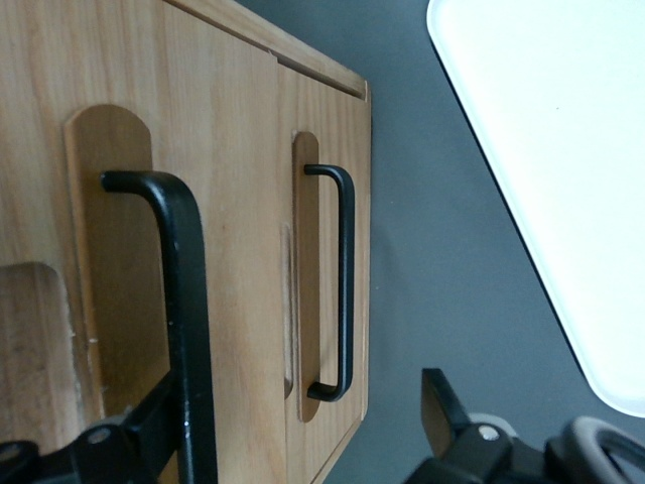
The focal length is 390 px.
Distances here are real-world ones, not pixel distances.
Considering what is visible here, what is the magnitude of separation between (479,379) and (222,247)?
0.289m

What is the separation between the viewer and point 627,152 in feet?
0.938

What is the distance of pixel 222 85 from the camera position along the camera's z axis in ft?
0.612

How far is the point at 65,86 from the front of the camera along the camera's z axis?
0.395ft

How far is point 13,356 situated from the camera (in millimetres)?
115

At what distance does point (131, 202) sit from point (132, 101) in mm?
38

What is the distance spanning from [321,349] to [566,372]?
21.3 centimetres

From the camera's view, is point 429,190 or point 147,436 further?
point 429,190

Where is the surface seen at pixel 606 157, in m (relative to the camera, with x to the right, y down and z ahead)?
(0.212, -0.064, 0.292)

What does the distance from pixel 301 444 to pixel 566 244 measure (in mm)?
261

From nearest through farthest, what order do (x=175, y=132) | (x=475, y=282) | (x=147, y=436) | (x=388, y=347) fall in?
(x=147, y=436) → (x=175, y=132) → (x=475, y=282) → (x=388, y=347)

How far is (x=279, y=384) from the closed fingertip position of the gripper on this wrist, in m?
0.108

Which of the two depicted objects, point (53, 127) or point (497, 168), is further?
point (497, 168)

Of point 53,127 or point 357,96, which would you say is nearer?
point 53,127

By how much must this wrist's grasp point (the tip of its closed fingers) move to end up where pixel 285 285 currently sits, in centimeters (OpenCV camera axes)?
(-1.7, -2.5, 9.5)

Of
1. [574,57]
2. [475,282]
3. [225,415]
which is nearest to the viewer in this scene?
[225,415]

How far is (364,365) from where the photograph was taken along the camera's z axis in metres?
0.406

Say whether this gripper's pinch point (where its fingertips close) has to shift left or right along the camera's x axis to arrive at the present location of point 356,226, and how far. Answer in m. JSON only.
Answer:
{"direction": "right", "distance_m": 0.036}

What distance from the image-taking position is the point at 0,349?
112mm

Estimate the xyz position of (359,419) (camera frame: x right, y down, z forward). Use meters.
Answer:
(0.034, 0.187, 0.407)

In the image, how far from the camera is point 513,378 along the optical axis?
1.147 feet

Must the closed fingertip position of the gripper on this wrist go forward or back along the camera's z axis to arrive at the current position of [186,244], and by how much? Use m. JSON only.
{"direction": "back", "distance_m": 0.031}

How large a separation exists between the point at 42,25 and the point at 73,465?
121 millimetres

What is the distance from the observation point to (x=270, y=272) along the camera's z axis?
0.768 ft

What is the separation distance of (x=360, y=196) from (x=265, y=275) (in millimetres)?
157

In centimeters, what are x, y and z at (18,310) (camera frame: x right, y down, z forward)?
(-9.3, 2.0, 11.6)

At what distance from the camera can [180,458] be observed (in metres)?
0.131
